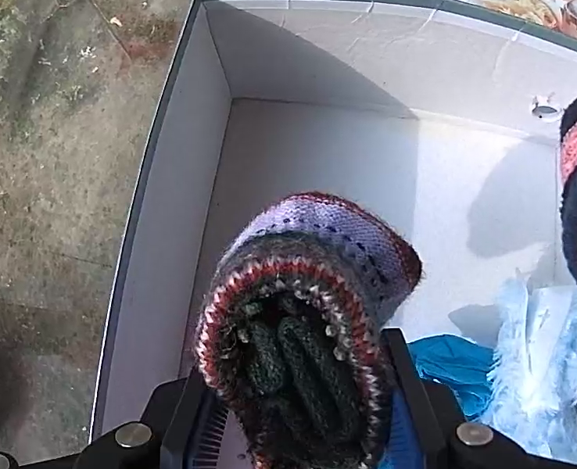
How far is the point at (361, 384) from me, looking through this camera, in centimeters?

9.1

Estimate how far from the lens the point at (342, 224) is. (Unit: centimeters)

12.6

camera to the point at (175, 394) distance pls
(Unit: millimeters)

93

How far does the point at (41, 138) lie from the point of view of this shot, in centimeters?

134.7

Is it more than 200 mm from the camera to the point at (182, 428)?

Nope.

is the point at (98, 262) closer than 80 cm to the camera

Nope.

